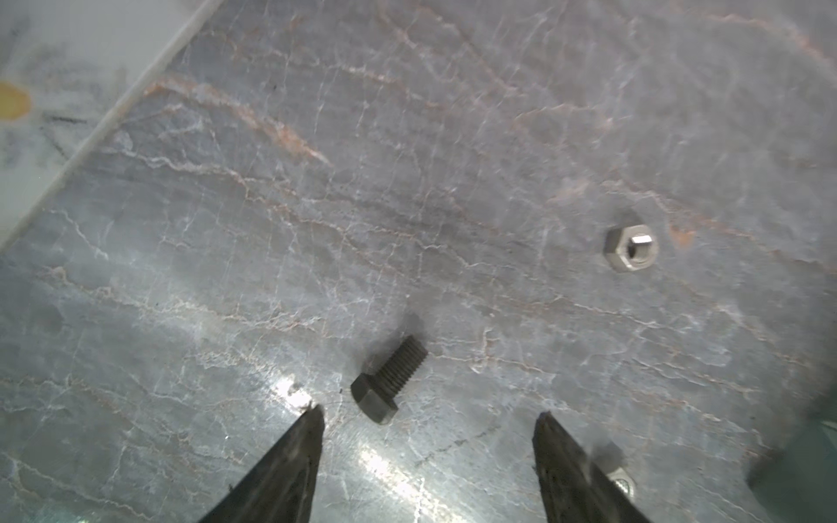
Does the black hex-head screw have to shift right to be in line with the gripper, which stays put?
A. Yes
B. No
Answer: A
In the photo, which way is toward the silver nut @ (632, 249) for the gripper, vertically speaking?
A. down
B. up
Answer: B
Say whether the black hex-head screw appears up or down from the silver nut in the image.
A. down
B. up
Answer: A
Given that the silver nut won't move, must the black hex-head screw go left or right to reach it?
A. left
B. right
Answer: B
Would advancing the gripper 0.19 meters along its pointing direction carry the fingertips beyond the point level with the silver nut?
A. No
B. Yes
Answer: B
